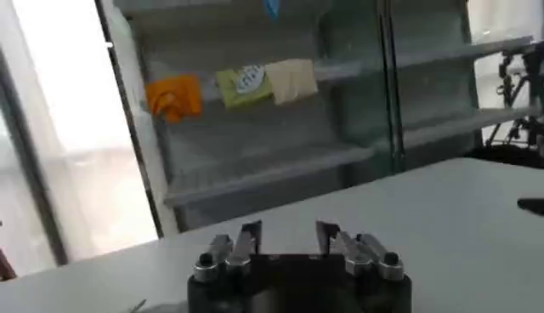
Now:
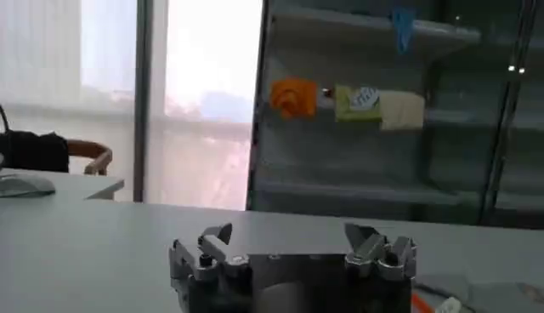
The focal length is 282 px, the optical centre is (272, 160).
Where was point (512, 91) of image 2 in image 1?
[386, 32]
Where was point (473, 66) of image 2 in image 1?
[351, 16]
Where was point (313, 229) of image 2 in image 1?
[177, 255]
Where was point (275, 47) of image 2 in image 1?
[152, 46]
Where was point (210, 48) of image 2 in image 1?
[83, 66]
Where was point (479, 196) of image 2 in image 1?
[388, 141]
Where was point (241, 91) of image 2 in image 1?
hidden
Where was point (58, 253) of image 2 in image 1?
out of view
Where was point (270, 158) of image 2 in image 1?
[186, 165]
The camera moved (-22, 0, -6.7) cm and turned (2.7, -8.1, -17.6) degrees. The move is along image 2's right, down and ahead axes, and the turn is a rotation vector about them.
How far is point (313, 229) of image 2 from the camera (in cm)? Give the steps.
Match in image 1: (177, 255)
Lens distortion: small
Corrected for the turn = (177, 255) rotated by (-2.7, 8.1, 17.6) degrees = (193, 239)
Parallax in x = 193 - 313 = -120 px
Pixels from centre = 193 - 272 = -79 px
Depth = (focal length · move right - pixels from centre · move ahead) / parallax = (282 · (-22) - (-79) · (-6.7)) / (-120) = (-6204 - 529.3) / (-120) = -6733.3 / (-120) = 56.1 cm
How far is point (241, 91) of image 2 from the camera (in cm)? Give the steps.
Match in image 1: hidden, so can't triangulate
Estimated depth ≈ 165.4 cm
